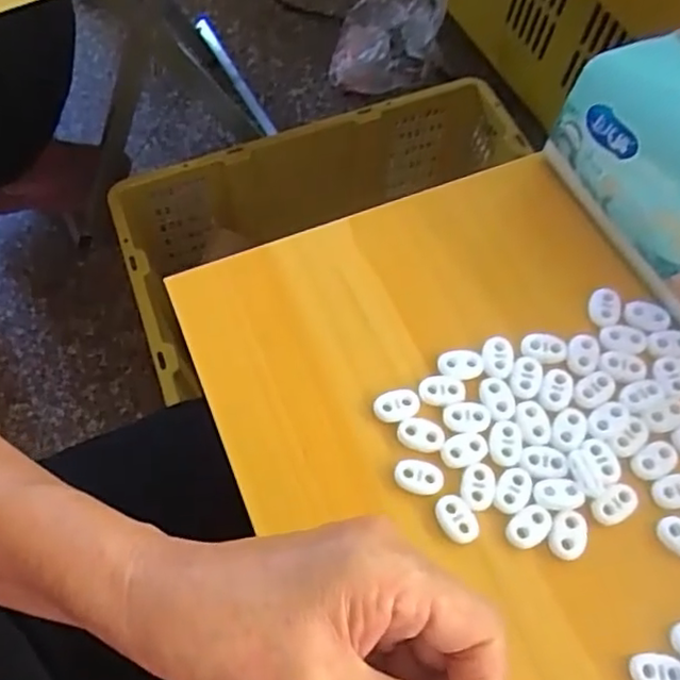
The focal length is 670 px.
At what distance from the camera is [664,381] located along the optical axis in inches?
13.94

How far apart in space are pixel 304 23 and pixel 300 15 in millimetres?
18

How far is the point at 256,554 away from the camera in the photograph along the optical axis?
222 mm

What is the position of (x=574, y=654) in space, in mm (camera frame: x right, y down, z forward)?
(100, 137, 305)

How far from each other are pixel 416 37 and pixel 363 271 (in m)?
0.813

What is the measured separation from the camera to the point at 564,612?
1.022 feet

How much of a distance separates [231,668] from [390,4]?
1.117 meters

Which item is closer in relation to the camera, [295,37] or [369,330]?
[369,330]

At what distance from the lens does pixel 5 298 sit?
0.930m

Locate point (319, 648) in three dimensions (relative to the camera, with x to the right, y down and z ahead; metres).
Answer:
(-0.006, 0.091, 0.199)

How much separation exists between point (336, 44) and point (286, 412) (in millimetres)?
980

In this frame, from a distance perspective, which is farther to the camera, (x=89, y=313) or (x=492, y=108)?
(x=89, y=313)

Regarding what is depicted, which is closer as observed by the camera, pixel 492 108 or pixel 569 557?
pixel 569 557

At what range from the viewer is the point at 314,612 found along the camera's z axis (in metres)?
0.203

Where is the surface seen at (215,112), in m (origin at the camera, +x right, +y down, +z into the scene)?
(-0.203, -0.368, 1.079)

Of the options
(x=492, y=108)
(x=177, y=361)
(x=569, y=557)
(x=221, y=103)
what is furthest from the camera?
(x=221, y=103)

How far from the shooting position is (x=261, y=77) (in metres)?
1.189

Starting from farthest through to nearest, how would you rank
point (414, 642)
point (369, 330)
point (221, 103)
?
point (221, 103), point (369, 330), point (414, 642)

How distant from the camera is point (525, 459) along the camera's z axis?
0.334 m

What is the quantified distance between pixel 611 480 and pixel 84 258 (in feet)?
2.722

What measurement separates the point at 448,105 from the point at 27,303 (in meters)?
0.635

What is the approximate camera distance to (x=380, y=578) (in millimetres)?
208

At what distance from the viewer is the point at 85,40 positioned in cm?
117.0
